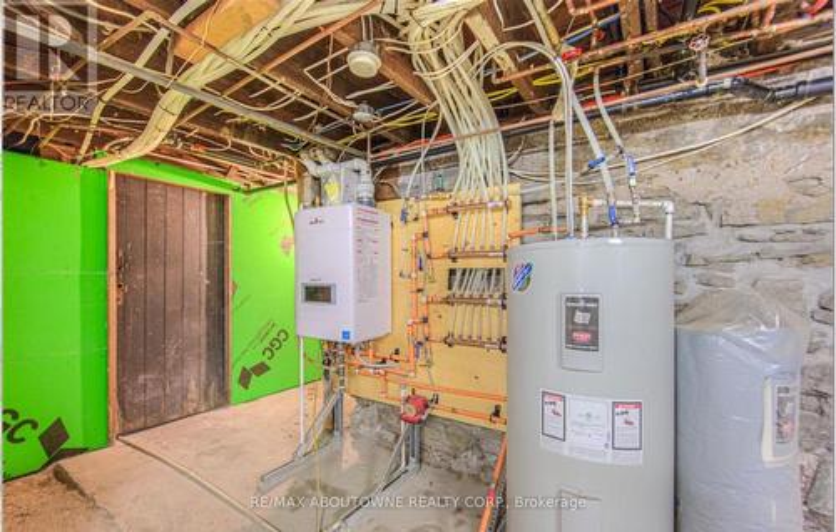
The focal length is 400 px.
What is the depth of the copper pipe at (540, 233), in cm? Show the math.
Edges: (508, 236), (565, 231)
True span ≈ 29.2 cm
Span in the image = √((565 - 508)² + (236 - 231)²) = 57 px
Distance = focal length · true span / span in the image = 400 · 29.2 / 57 = 204.9 cm
